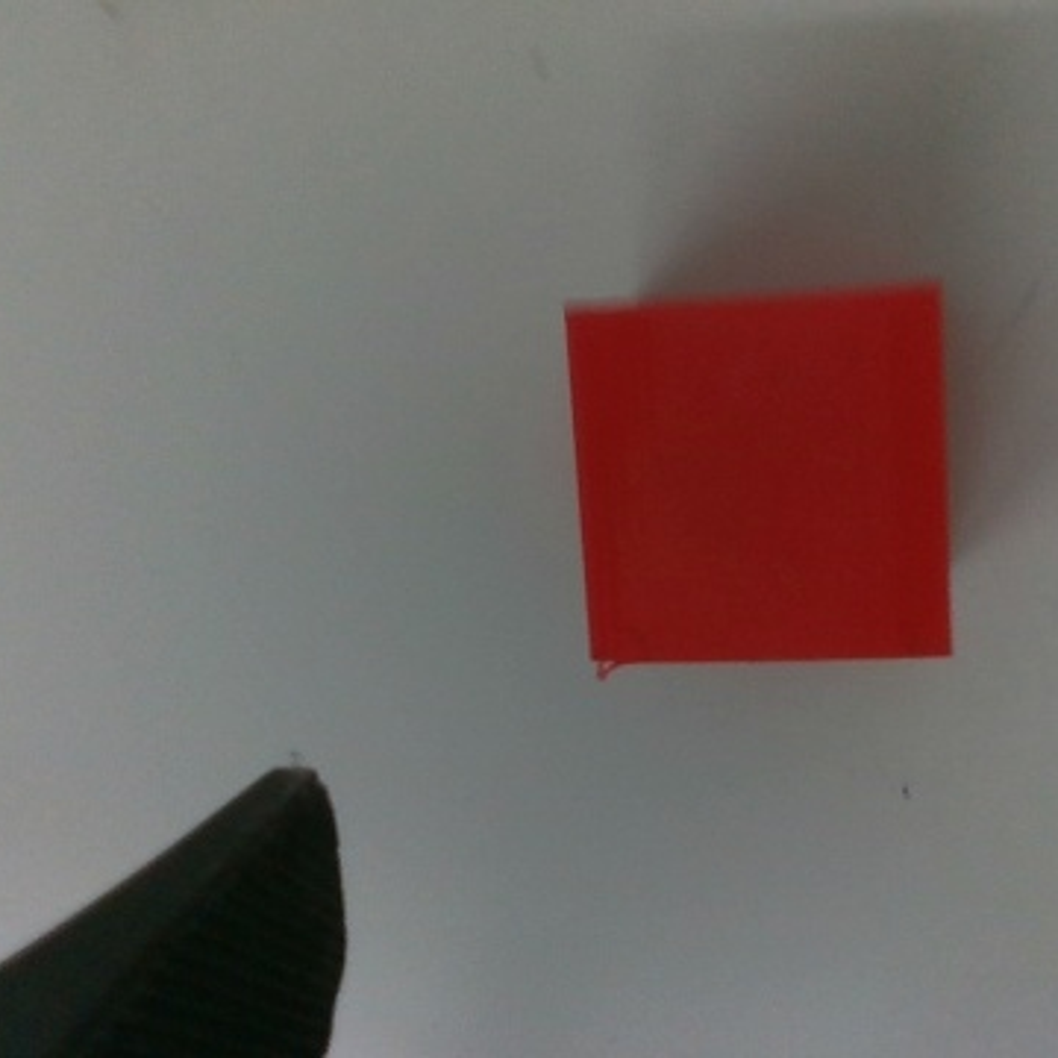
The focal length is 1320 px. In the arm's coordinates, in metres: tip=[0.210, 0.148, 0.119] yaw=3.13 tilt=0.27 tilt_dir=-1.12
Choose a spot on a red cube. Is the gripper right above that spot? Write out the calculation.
Red cube: at (759, 401)
Going straight down, the gripper lands at: (780, 649)
Error right in the image ≈ -0.001 m
Error up in the image ≈ 0.043 m
Image right, in the arm's axes = (cos(yaw), sin(yaw)) = (cos(3.13), sin(3.13)) = (-1.000, 0.012)
Image up, in the arm's axes = (-sin(yaw), cos(yaw)) = (-0.012, -1.000)
Move = error right × image right + error up × image up = -0.001 × (-1.000, 0.012) + 0.043 × (-0.012, -1.000) = (0.000, -0.043) m
Goal = tip + move = (0.210, 0.148) + (0.000, -0.043) = (0.210, 0.105) m
Length of the move = √(0.000² + (-0.043)²) = 0.043 m
Lined up (within 0.02 m)? 0.043 ≥ 0.02, so no
